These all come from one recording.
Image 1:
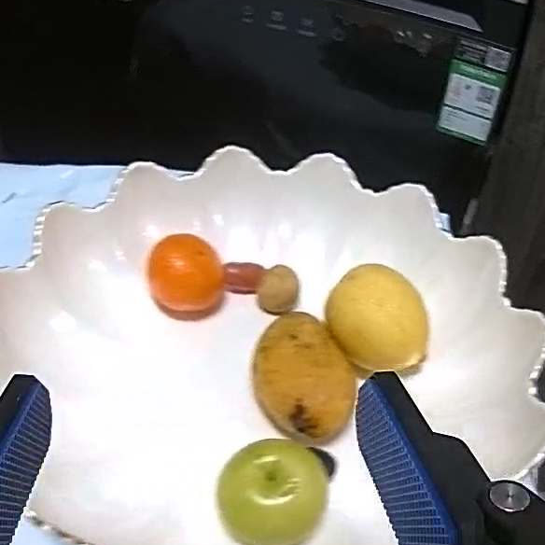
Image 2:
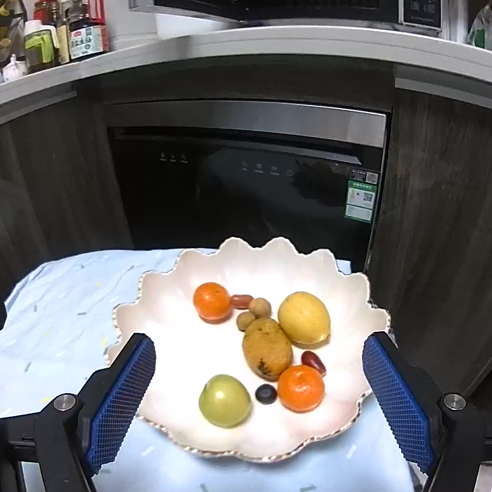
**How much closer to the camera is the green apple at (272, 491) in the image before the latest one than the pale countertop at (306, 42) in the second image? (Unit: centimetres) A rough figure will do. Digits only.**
14

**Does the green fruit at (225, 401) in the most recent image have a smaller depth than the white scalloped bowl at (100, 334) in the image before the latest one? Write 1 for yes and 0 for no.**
1

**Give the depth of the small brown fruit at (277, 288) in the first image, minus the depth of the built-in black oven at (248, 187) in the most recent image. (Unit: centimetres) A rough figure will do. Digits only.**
-23

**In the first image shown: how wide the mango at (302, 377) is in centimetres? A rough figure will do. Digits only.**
5

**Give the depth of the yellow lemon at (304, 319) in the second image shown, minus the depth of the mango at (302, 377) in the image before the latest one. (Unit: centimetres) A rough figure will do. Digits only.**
6

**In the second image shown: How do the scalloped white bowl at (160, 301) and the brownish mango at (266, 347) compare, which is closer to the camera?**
brownish mango

